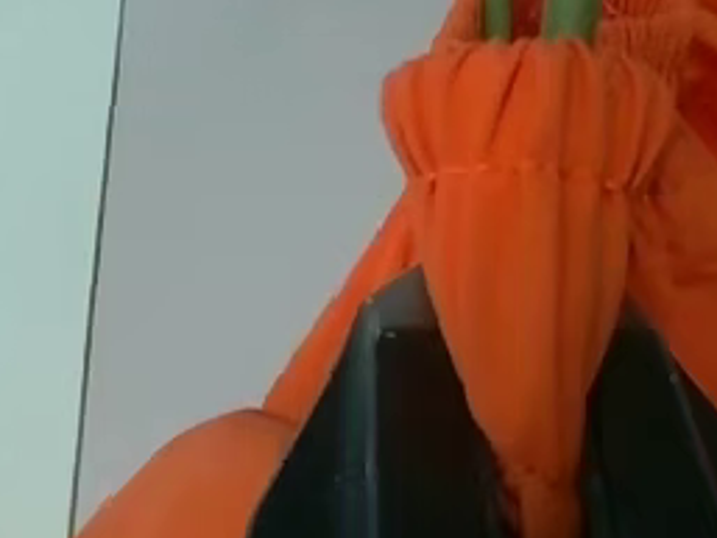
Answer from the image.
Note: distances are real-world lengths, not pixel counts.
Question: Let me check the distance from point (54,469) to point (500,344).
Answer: 26.7 centimeters

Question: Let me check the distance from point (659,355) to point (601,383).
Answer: 0.5 centimeters

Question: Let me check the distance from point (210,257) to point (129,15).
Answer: 10.4 centimeters

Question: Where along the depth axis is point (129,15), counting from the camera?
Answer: 37.2 centimeters

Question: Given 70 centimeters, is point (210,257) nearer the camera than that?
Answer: Yes

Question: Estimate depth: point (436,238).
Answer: 7.1 centimeters

